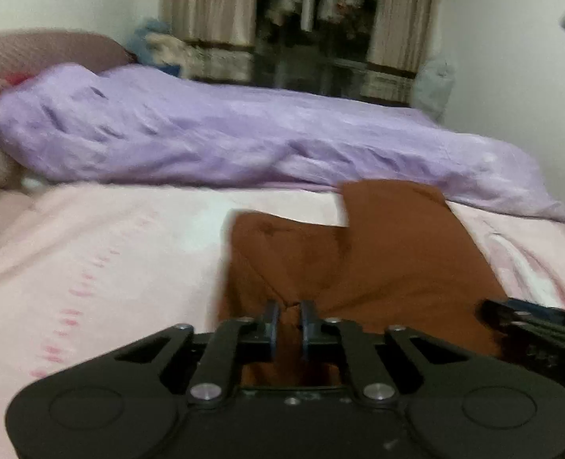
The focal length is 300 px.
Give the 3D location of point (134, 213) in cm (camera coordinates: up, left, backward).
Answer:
(2.8, 24.6, -44.6)

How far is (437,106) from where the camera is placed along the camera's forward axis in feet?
6.937

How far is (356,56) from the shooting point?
2859 millimetres

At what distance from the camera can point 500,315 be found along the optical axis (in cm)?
15.0

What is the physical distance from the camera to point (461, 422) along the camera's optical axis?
0.041m

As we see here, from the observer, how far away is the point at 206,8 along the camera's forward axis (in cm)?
180.3

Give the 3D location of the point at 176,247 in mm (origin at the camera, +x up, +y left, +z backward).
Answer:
(-24, 146, -386)

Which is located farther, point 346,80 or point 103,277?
point 346,80

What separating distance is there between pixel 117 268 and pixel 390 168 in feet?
1.839

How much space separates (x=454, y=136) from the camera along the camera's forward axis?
80.7 cm

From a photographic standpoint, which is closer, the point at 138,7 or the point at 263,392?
the point at 263,392

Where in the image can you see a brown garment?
(405, 262)

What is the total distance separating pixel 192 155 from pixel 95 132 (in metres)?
0.309

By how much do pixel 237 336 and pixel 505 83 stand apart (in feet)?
7.206

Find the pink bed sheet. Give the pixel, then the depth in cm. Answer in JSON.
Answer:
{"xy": [89, 254], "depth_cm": 34.6}

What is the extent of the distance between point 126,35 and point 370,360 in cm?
277.5

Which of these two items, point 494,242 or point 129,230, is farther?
point 494,242

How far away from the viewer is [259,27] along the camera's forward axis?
2598mm

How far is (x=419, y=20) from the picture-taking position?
192.8cm
